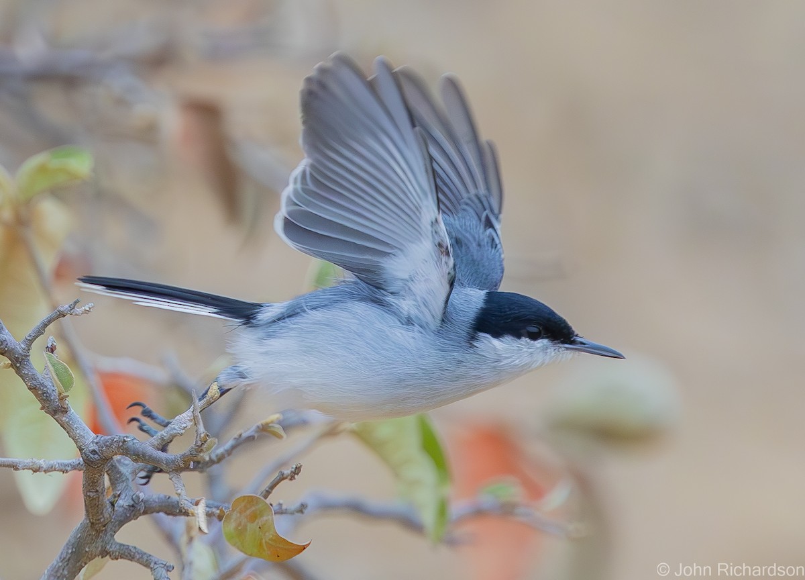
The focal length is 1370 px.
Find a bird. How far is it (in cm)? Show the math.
Position in the image: (392, 258)
Endpoints: (359, 419), (408, 69)
Span in the image = sqrt((408 - 359)^2 + (419 - 69)^2) = 353 px
Physical span: about 7.1 cm
Distance from the camera = focal length * physical span / span in the image = 1370 * 7.1 / 353 = 27.6 cm
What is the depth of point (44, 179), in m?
0.279
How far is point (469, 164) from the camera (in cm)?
32.4
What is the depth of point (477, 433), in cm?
40.1
